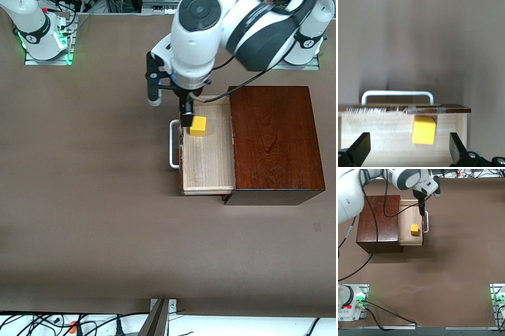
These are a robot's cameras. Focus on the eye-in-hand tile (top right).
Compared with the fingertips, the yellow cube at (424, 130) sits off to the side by 23mm right.
